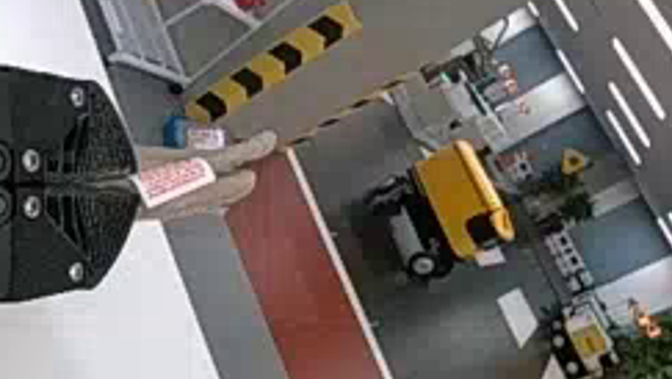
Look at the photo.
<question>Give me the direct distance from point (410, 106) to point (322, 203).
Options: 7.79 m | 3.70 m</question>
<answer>3.70 m</answer>
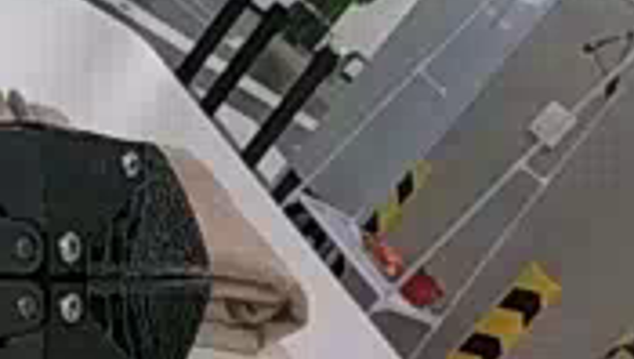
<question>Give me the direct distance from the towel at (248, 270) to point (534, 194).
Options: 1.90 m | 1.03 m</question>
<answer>1.90 m</answer>
